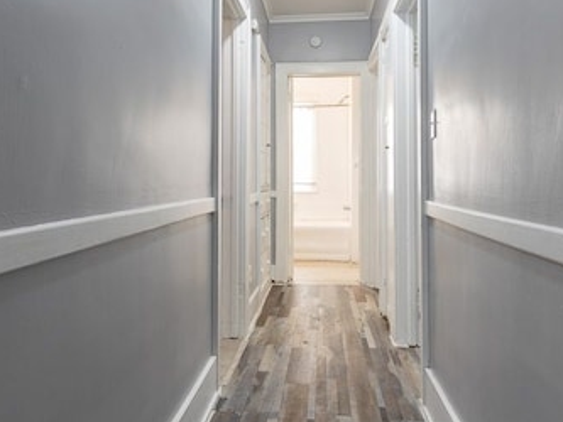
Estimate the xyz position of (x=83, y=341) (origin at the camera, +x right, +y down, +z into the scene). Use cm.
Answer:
(-38, 25, 97)

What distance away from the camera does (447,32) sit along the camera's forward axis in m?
1.67

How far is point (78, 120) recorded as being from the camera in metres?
0.93

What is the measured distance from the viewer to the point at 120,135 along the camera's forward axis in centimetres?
112

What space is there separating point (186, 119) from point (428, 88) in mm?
957

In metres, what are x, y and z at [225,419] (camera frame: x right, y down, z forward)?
(-0.21, 0.80, 1.92)

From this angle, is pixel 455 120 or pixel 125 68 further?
pixel 455 120

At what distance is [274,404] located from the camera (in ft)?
6.75

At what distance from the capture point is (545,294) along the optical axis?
0.97 metres

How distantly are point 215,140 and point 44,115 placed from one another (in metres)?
1.28

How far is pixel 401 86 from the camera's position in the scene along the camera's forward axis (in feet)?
8.81

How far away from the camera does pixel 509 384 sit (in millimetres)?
1147

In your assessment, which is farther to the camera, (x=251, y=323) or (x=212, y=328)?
(x=251, y=323)

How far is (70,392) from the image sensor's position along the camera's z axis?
3.02 feet

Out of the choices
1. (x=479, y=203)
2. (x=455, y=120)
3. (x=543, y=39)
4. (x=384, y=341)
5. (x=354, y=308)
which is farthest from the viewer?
(x=354, y=308)

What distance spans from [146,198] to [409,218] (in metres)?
1.73

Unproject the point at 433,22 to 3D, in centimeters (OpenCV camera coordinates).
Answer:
(58, -71, 186)

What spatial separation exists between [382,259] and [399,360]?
0.95m

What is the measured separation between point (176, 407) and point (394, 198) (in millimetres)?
1730

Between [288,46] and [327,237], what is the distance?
276 centimetres

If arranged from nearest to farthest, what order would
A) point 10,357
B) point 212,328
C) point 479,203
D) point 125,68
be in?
point 10,357 → point 125,68 → point 479,203 → point 212,328

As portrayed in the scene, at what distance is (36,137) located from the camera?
31.3 inches
